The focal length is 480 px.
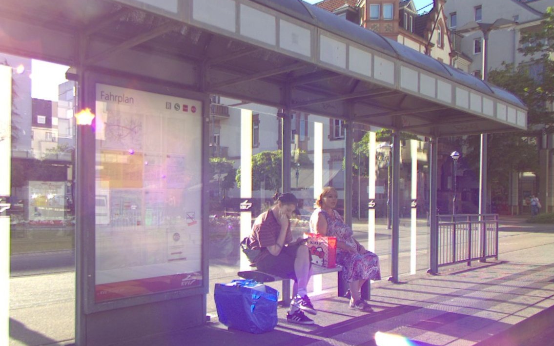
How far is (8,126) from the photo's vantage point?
10.8 ft

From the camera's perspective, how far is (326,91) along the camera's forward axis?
6.32 meters

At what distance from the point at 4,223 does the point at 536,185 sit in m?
49.9

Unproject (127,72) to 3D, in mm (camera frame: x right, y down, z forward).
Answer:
(-1284, -830, 4052)

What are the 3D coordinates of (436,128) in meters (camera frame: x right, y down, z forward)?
(2.60, -0.71, 8.69)

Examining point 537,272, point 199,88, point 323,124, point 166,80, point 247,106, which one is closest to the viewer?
point 166,80

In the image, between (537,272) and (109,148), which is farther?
(537,272)

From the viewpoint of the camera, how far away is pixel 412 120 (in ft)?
26.6

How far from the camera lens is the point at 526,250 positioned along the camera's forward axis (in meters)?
12.2

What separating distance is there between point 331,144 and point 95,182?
36.1 metres

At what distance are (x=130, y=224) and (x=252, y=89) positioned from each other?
2.09 meters

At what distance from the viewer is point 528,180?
5260 centimetres

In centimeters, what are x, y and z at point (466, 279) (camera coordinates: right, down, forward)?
(270, 150, 753)

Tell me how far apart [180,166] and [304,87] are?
2190 millimetres

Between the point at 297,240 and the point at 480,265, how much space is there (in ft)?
18.5

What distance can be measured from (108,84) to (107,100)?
0.13 m

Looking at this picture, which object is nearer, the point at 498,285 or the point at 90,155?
the point at 90,155

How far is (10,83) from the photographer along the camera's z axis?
3.34 meters

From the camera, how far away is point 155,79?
433 cm

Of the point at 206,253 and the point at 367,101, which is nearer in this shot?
the point at 206,253

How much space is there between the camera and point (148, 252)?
13.7 ft

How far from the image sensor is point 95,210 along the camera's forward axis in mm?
3661

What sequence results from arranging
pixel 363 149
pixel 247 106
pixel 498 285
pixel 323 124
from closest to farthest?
pixel 247 106, pixel 323 124, pixel 498 285, pixel 363 149
